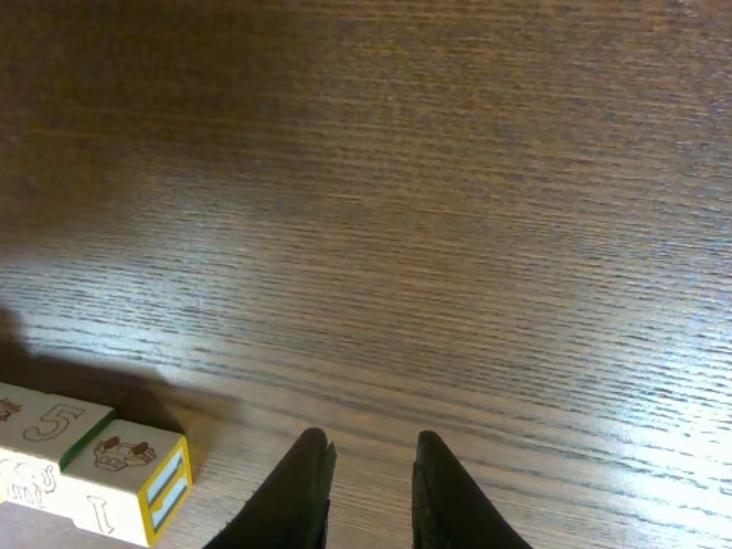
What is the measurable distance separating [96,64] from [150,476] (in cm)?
13.3

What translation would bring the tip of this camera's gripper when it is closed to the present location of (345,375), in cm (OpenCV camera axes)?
(-0.7, -0.1, 6.8)

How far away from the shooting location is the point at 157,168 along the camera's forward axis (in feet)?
0.486

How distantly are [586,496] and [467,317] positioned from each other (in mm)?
74

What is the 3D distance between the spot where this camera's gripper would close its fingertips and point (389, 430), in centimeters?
7.5

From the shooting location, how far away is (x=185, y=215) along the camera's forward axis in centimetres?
15.3

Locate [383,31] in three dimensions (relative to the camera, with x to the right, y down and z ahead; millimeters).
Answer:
(4, -59, 119)

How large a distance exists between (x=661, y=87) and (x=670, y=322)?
0.197 ft

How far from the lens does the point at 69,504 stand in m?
0.176

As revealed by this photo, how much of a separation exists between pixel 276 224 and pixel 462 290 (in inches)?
2.26

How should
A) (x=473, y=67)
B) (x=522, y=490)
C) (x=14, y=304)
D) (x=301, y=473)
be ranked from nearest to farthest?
1. (x=301, y=473)
2. (x=473, y=67)
3. (x=522, y=490)
4. (x=14, y=304)

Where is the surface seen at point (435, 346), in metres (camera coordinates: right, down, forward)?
(0.021, 0.022, 0.150)

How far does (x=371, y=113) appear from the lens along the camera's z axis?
12.7 centimetres

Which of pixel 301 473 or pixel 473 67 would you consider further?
pixel 473 67

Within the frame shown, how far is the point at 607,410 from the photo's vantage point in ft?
0.476

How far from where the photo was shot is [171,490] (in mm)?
184

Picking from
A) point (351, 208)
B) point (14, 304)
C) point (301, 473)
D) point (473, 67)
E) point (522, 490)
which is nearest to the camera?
point (301, 473)

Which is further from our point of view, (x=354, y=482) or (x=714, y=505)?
(x=354, y=482)

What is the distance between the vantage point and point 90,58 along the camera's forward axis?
13.9cm

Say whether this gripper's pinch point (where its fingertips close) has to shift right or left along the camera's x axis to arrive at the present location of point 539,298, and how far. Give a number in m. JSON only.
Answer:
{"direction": "right", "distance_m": 0.048}

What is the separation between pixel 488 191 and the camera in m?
0.128

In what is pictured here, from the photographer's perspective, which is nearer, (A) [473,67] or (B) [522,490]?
(A) [473,67]

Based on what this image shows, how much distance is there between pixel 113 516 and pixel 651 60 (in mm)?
211

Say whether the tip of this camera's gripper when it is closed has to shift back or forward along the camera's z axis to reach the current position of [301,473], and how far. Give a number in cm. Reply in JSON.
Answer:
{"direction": "back", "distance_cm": 2.1}

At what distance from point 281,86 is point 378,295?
0.210 ft

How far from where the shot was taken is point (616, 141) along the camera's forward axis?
4.58 inches

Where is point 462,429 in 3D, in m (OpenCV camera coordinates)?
(0.031, 0.050, 0.160)
